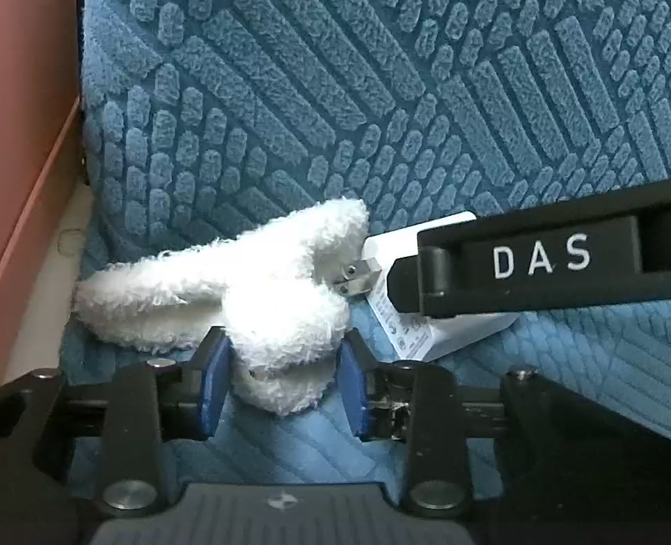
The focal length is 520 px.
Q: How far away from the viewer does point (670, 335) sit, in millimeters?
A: Around 249 mm.
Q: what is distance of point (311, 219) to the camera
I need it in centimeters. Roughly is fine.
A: Around 19 cm.
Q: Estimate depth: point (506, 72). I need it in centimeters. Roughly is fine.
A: Around 17 cm.
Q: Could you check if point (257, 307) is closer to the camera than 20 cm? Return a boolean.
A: True
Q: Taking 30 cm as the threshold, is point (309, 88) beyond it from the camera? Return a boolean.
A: False
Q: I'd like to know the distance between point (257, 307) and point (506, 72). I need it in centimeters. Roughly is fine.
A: Around 12 cm.
